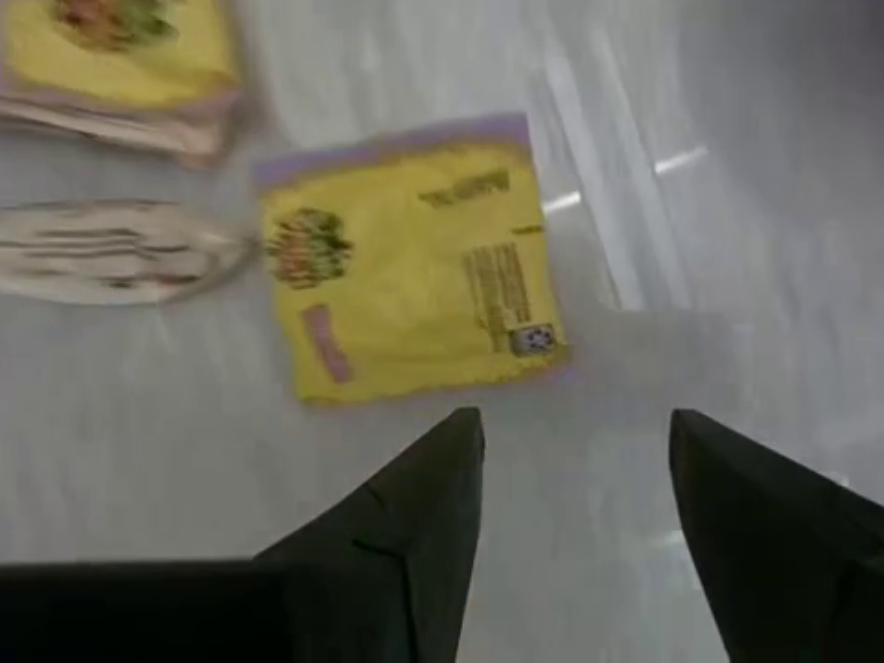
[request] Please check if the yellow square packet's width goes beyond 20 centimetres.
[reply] no
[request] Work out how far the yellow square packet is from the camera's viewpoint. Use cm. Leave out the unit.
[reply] 16.6
